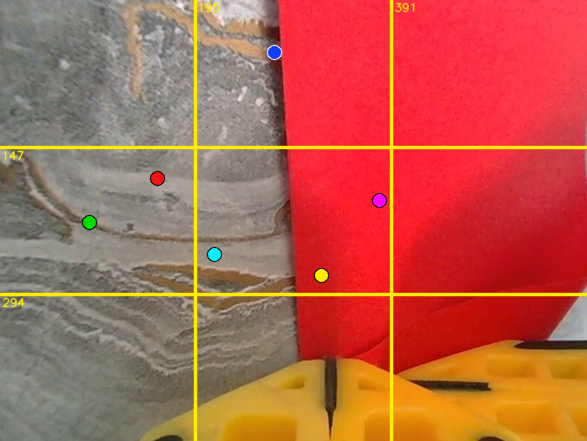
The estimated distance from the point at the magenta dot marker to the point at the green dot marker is 5.0 cm.
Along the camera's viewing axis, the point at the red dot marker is 6.8 cm out.
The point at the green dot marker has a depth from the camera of 6.5 cm.
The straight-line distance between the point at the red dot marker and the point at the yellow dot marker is 3.5 cm.
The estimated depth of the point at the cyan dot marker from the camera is 7.6 cm.
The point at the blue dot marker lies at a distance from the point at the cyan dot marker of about 3.3 cm.
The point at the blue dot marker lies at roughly 7.2 cm from the camera.
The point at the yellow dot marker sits 8.7 cm from the camera.
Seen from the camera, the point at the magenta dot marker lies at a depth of 8.9 cm.
